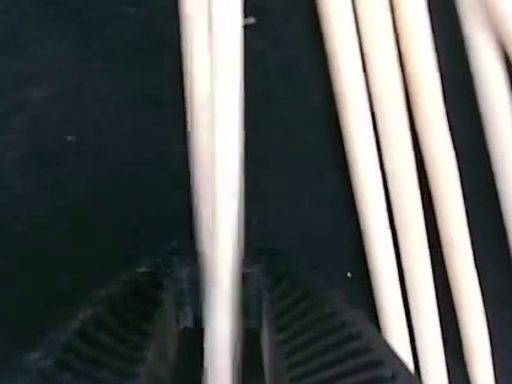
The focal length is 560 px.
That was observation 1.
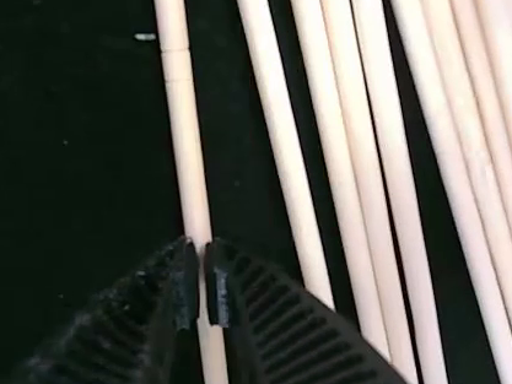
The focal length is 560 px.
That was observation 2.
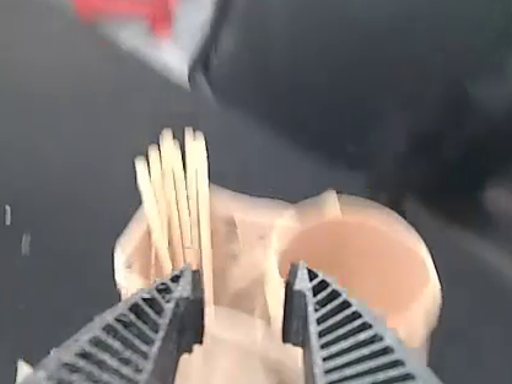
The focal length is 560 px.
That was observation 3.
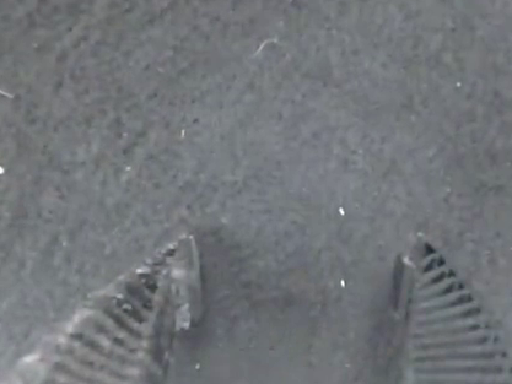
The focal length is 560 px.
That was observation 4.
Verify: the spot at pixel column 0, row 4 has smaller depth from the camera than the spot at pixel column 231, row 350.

Yes

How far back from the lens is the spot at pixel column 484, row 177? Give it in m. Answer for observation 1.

0.124 metres

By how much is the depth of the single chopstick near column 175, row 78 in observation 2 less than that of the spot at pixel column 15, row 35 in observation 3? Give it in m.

0.466 metres

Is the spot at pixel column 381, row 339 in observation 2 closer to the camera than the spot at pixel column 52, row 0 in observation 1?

No

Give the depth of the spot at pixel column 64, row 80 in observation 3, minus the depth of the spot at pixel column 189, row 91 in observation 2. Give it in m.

0.429 metres

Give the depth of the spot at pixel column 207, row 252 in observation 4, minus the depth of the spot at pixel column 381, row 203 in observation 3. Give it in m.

-0.367 metres

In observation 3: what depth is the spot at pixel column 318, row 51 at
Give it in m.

0.719 metres

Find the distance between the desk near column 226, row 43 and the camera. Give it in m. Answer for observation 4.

0.123 metres

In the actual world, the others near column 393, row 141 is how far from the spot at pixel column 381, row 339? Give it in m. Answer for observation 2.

0.048 metres

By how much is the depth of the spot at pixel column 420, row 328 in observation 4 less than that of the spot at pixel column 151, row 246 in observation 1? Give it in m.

0.022 metres

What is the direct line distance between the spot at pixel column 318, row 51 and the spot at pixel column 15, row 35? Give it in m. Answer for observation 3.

0.362 metres

